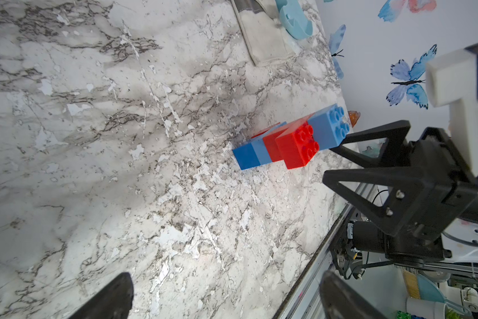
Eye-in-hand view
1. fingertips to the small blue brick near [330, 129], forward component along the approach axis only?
3.9 inches along the approach axis.
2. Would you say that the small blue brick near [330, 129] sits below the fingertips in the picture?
No.
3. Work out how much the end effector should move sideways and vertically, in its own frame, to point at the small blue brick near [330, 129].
You'd move 3.7 inches to the right and 1.7 inches up.
